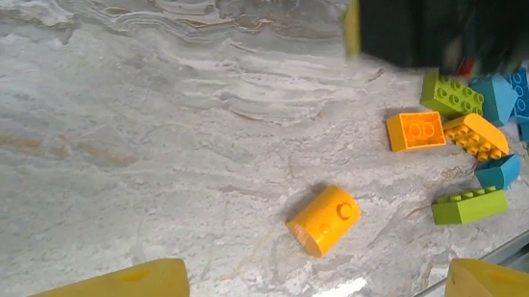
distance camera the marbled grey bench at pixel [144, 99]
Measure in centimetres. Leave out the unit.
25.9
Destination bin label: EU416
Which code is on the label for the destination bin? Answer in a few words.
EU416
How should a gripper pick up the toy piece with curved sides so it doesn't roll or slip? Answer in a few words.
Grip gently across opposite sides
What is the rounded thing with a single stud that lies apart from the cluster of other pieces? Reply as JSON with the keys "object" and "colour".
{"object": "toy building brick", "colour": "orange"}
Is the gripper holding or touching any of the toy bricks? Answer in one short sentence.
No, its yellow fingers are apart and not touching any of the toy bricks.
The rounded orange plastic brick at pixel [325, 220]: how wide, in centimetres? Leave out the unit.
3.4
